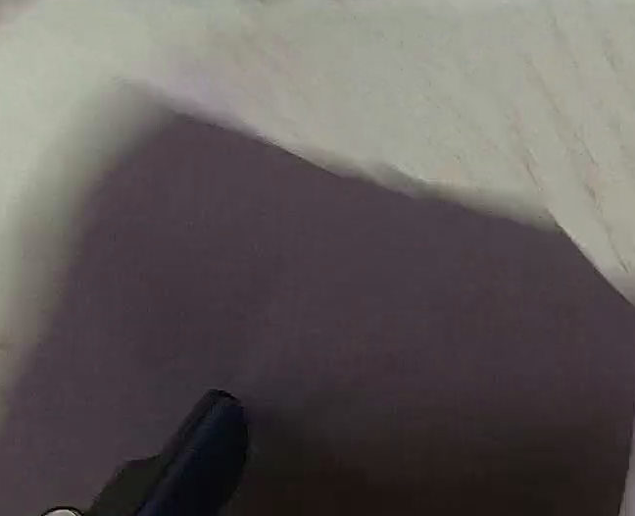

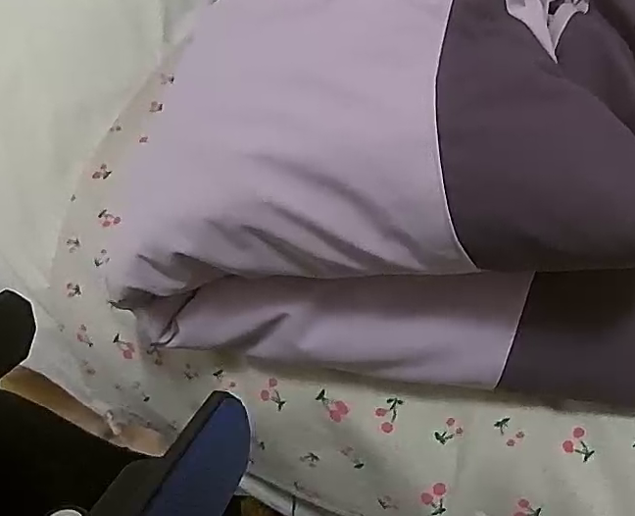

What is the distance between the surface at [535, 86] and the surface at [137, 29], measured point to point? About 37.0 cm.
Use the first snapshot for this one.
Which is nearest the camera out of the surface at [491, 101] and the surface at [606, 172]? The surface at [606, 172].
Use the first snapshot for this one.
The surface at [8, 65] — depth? About 48.7 cm.
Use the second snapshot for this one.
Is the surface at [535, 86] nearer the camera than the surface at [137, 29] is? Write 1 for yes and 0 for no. 1
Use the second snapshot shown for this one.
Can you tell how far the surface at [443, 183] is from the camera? About 19.6 cm.
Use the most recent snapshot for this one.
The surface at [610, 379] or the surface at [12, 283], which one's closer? The surface at [610, 379].
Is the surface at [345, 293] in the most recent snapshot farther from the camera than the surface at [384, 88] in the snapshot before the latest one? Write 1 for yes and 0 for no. 0
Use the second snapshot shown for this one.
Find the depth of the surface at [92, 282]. About 39.1 cm.
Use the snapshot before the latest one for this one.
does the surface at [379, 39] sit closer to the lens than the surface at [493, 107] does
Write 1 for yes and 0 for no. 0
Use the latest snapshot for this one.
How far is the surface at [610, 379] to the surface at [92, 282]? About 32.1 cm.
